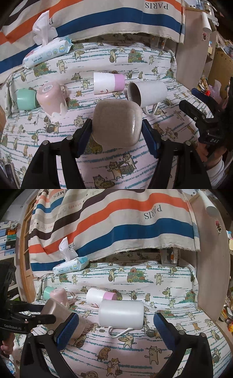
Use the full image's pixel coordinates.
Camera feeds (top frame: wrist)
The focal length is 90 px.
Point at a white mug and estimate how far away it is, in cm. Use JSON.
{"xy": [147, 93], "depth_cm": 22.4}
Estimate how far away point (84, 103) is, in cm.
28.3
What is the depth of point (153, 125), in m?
0.223
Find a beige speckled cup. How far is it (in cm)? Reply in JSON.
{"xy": [117, 122], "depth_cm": 9.6}
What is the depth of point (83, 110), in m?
0.260
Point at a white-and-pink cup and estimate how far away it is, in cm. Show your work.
Location: (108, 85)
Edge pixels: (93, 83), (124, 83)
Apparent size = 124 - 93 = 31 px
Physical size: about 10.4 cm
Distance from the camera = focal length * physical size / apparent size = 90 * 10.4 / 31 = 30.2 cm
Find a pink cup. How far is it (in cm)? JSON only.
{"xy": [51, 100], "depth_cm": 18.5}
